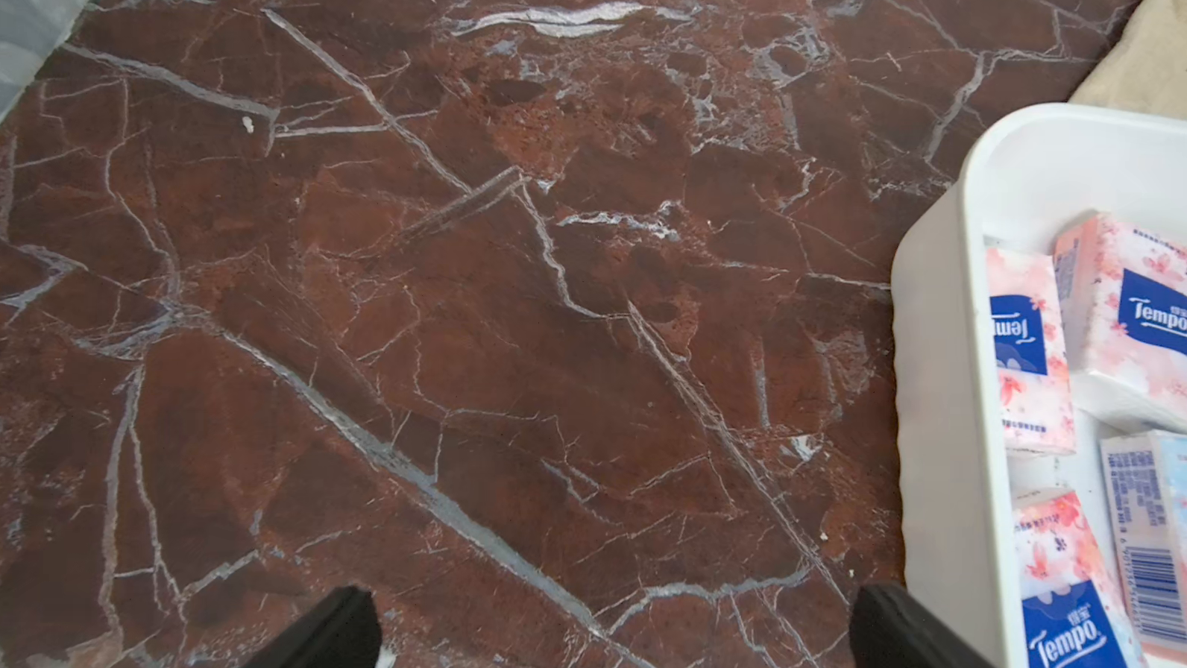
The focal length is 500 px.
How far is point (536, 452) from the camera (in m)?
0.198
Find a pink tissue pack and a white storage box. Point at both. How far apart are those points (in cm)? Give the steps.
Pink tissue pack: pixel (1135, 287), depth ~ 20.1 cm
White storage box: pixel (1125, 169), depth ~ 19.9 cm
Offset in the image plane ~ 4.4 cm
Depth offset = 20.1 - 19.9 = 0.2 cm
Distance = sqrt(offset in the image plane**2 + depth offset**2) = sqrt(4.4**2 + 0.2**2) = 4.4 cm
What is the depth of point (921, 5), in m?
0.283
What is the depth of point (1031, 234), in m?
0.235
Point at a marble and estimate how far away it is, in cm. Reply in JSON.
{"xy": [394, 281], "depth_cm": 21.4}
